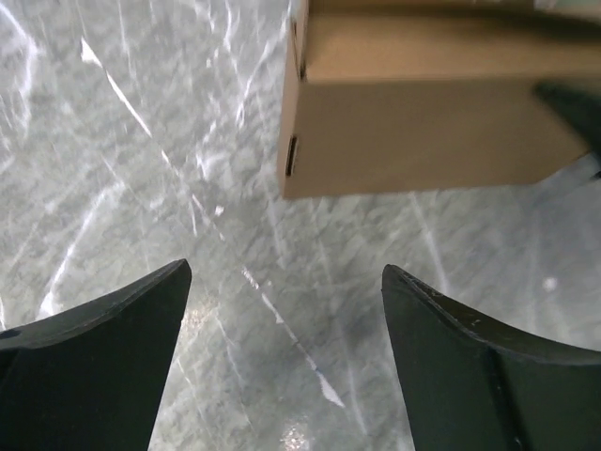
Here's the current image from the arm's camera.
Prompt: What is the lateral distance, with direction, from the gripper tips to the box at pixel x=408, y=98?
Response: 2.0 in right

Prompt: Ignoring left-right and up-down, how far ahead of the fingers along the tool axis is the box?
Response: 2.3 in

